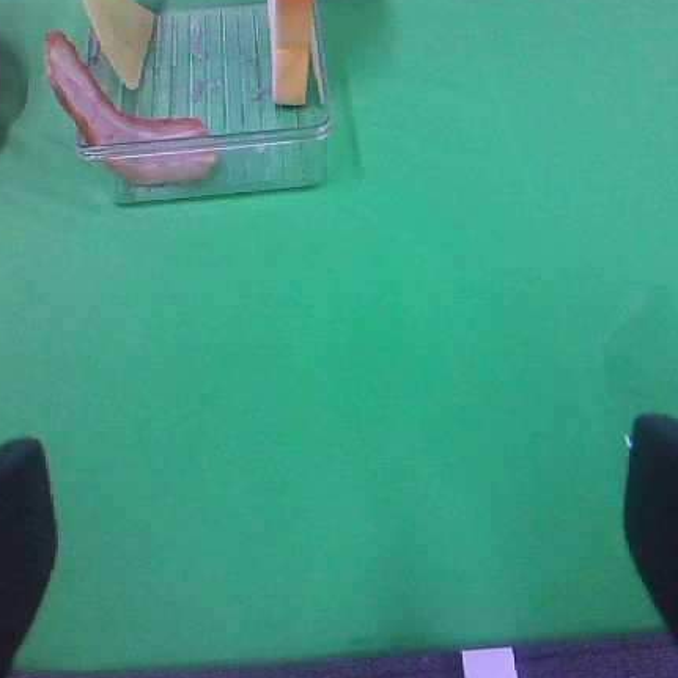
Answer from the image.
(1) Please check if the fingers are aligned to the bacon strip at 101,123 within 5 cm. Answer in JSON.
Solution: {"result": false}
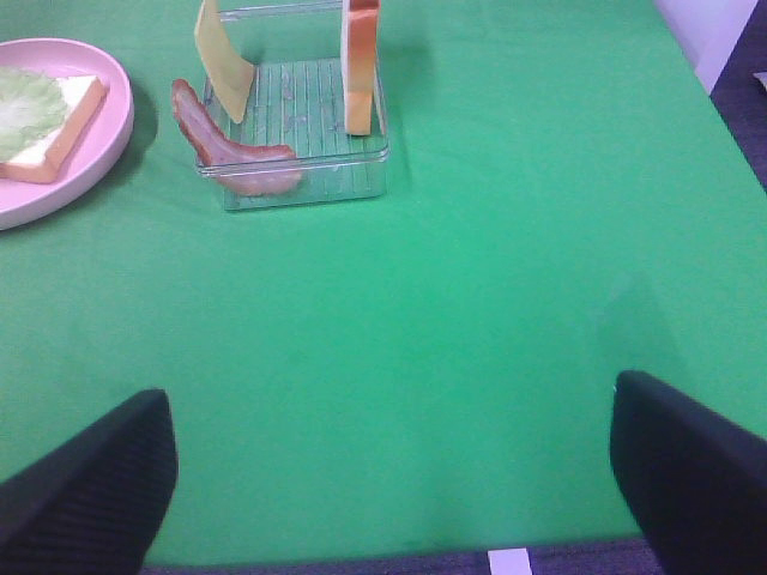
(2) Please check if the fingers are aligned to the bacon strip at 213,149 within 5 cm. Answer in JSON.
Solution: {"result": false}
